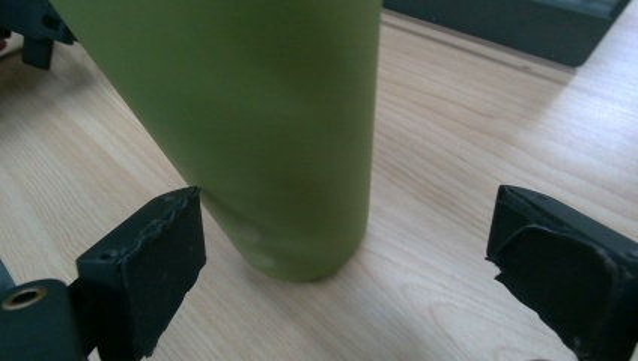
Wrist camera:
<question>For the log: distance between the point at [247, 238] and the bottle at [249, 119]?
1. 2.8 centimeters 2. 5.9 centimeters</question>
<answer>2</answer>
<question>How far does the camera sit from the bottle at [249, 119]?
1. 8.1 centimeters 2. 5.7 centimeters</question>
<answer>1</answer>
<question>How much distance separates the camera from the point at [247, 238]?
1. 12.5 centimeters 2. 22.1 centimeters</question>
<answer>1</answer>
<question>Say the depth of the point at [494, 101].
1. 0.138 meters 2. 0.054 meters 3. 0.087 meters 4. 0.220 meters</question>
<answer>4</answer>
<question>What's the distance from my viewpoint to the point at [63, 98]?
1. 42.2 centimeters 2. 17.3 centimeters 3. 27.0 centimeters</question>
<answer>3</answer>
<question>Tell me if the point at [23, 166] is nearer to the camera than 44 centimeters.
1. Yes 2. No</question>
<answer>1</answer>
